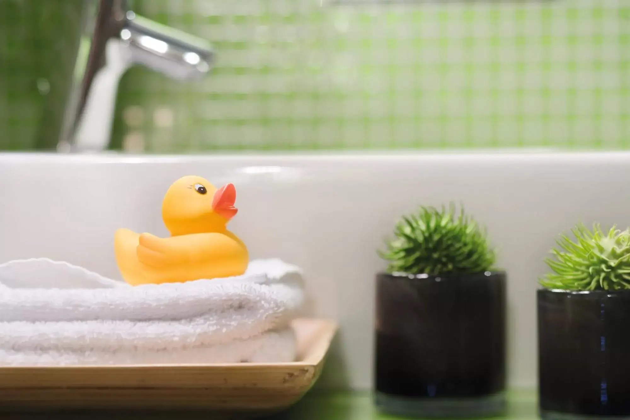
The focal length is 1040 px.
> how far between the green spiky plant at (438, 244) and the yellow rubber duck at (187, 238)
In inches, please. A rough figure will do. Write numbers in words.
six inches
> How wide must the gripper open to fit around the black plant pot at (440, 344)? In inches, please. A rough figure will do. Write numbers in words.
four inches
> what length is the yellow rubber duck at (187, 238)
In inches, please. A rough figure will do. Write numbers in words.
three inches
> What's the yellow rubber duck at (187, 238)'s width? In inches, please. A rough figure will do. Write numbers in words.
two inches
